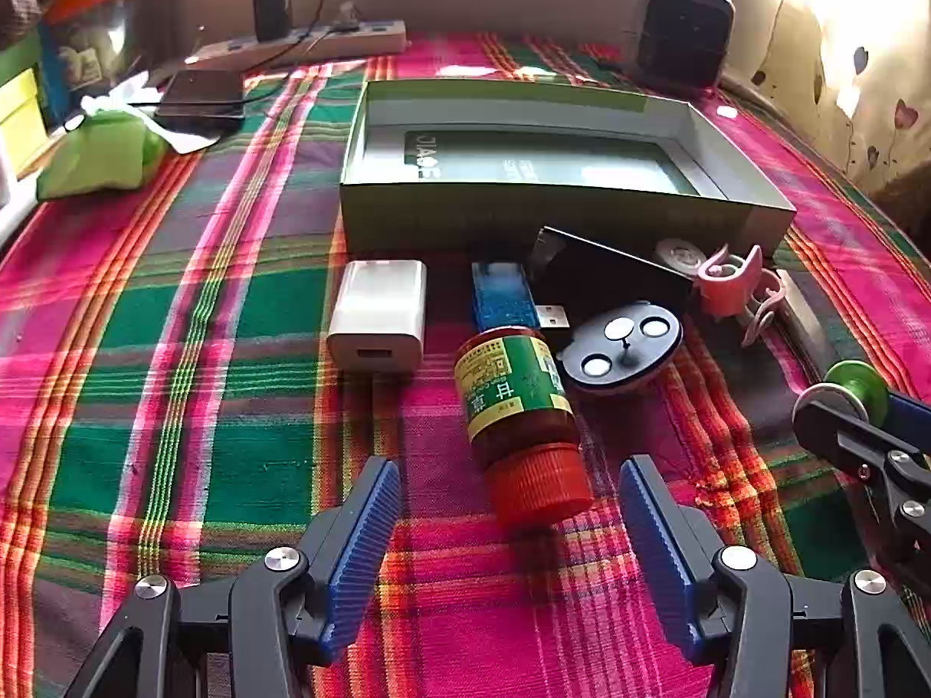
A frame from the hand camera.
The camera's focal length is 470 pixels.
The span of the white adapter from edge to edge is 33 millimeters.
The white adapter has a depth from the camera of 157 millimeters.
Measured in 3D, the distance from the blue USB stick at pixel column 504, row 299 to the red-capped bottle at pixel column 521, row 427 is 65 millimeters.
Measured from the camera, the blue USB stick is 177 millimeters away.
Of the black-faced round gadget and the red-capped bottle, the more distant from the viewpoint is the black-faced round gadget.
